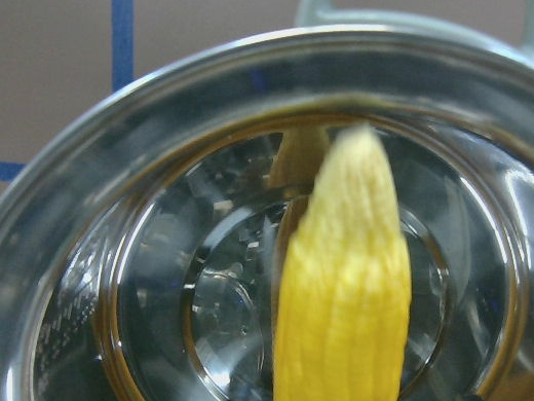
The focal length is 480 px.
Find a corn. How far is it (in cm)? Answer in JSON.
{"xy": [345, 287], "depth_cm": 16.1}
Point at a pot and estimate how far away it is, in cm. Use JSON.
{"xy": [128, 245], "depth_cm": 20.4}
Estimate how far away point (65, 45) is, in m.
0.22
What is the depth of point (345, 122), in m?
0.15
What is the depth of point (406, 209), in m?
0.22
